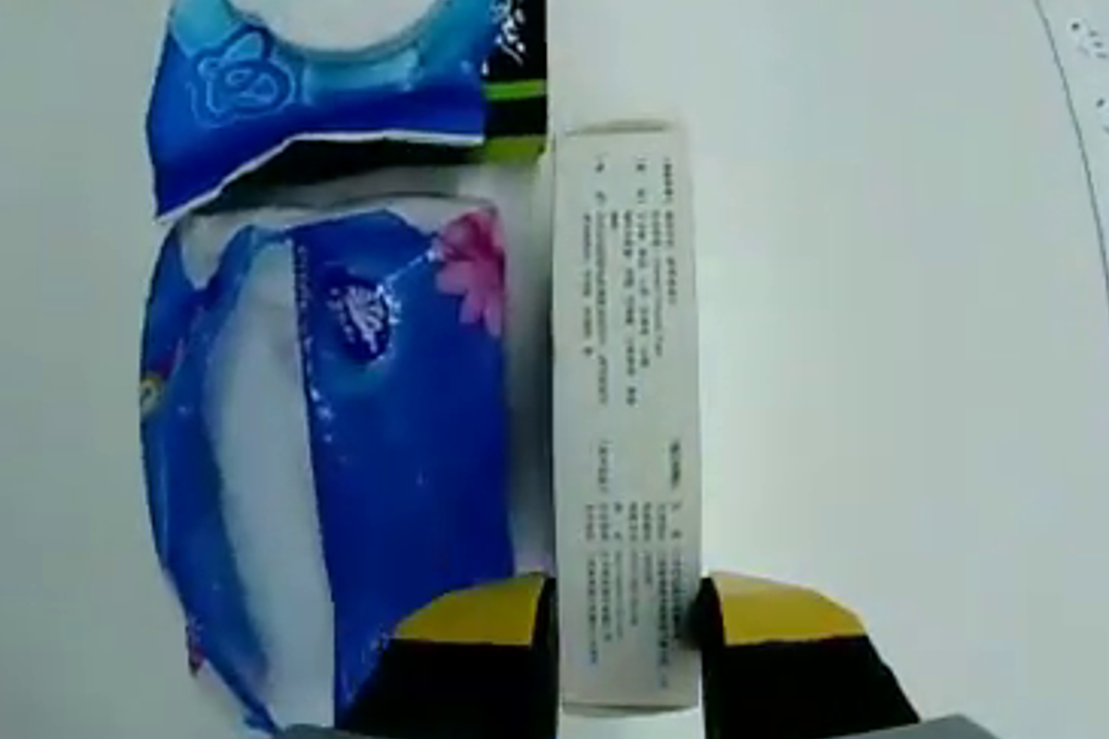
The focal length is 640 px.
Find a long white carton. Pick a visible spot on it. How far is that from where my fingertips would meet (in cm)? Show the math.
Where the fingertips would meet: at (682, 560), depth ≈ 12.8 cm
Long white carton: at (627, 387), depth ≈ 11.5 cm
Ahead = object depth - fingertip depth = 11.5 - 12.8 = -1.3 cm
Right of the fingertips ≈ -1.2 cm
Down from the fingertips ≈ -3.9 cm
Straight-line distance = sqrt(ahead^2 + right^2 + down^2) = sqrt((-1.3)^2 + (-1.2)^2 + (-3.9)^2) = 4.3 cm
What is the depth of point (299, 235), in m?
0.12
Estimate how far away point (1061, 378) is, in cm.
20.2
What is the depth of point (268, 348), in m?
0.11
